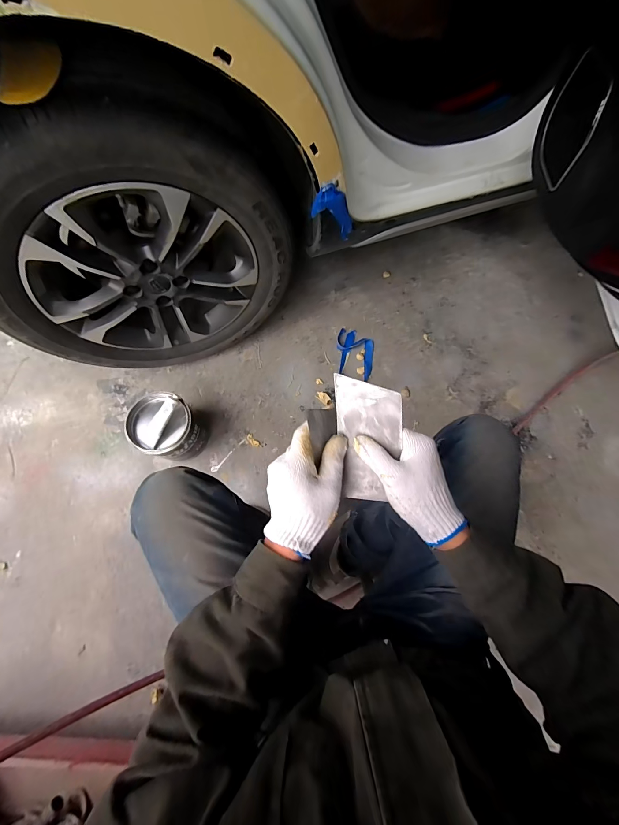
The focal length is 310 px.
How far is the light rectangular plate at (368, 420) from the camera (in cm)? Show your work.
Edge pixels: (368, 382), (368, 500)
Physical size ≈ 13.2 cm
Size in the image = 500 − 382 = 118 px
Distance = focal length × physical size ÷ size in the image = 310 × 13.2 ÷ 118 = 34.7 cm
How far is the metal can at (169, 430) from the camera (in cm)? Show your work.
Edge pixels: (124, 432), (204, 432)
Physical size ≈ 20.7 cm
Size in the image = 204 − 124 = 80 px
Distance = focal length × physical size ÷ size in the image = 310 × 20.7 ÷ 80 = 80.2 cm
